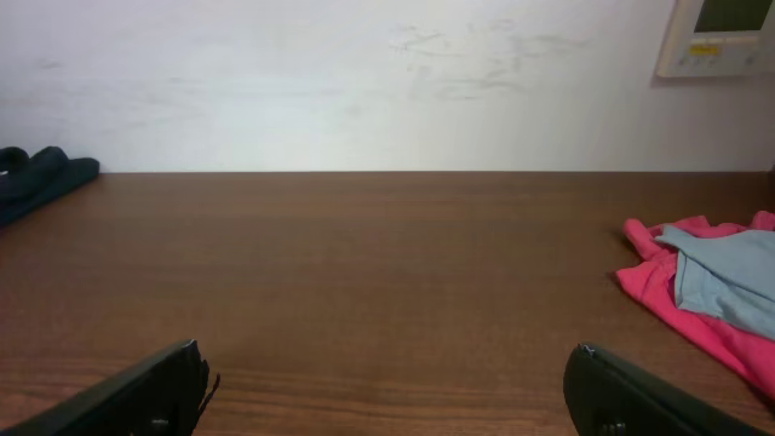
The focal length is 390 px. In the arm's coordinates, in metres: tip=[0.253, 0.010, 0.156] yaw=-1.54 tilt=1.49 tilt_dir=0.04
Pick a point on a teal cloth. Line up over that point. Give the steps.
Teal cloth: pixel (724, 274)
Spot straight below the gripper: below the picture
Gap right in the picture ~ 0.299 m
Gap up in the picture ~ 0.216 m
Picture right, in the arm's axes = (cos(yaw), sin(yaw)) = (cos(-1.54), sin(-1.54)) = (0.031, -1.000)
Picture up, in the arm's axes = (-sin(yaw), cos(yaw)) = (1.000, 0.031)
Move = gap right * picture right + gap up * picture up = 0.299 * (0.031, -1.000) + 0.216 * (1.000, 0.031) = (0.225, -0.292) m
Target = tip + move = (0.253, 0.010) + (0.225, -0.292) = (0.478, -0.282) m
Length of the move = sqrt(0.225**2 + (-0.292)**2) = 0.369 m
Already lined up (within 0.02 m)? 0.369 >= 0.02, so no
